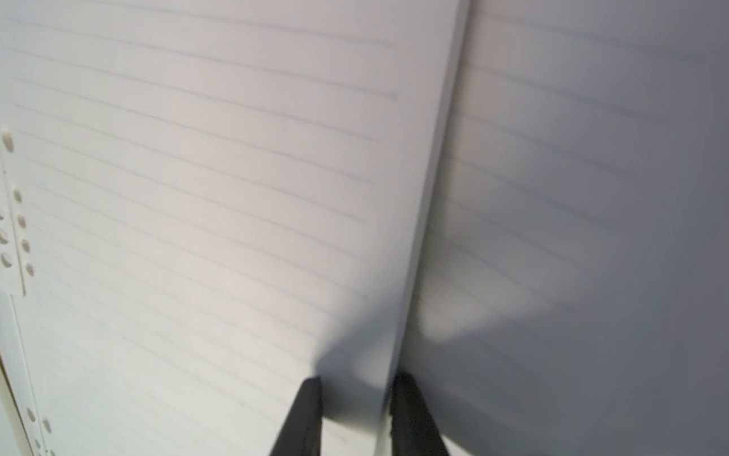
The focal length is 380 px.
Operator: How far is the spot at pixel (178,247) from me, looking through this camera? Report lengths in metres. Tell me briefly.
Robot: In this image, the depth of the spot at pixel (178,247) is roughly 0.106 m.
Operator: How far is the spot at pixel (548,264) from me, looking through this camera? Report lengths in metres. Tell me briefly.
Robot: In this image, the depth of the spot at pixel (548,264) is roughly 0.073 m.
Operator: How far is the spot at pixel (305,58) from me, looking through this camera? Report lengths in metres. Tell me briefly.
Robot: In this image, the depth of the spot at pixel (305,58) is roughly 0.073 m.
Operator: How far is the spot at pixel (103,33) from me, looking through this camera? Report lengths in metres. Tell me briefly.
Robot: In this image, the depth of the spot at pixel (103,33) is roughly 0.090 m.
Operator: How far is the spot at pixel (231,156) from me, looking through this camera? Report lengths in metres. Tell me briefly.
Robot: In this image, the depth of the spot at pixel (231,156) is roughly 0.088 m.
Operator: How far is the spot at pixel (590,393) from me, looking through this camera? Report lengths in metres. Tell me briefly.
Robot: In this image, the depth of the spot at pixel (590,393) is roughly 0.080 m.
